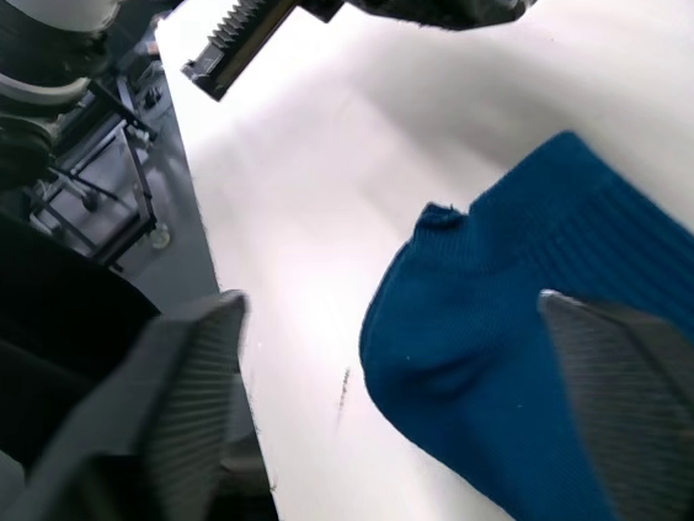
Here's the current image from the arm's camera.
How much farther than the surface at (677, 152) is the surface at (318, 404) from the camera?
about 32 millimetres
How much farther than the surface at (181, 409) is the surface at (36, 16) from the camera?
about 145 millimetres
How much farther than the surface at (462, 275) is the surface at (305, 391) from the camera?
about 42 millimetres
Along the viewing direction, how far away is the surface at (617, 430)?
about 72 millimetres
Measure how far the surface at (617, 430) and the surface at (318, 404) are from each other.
about 130 millimetres
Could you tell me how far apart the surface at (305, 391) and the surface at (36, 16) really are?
about 202 millimetres
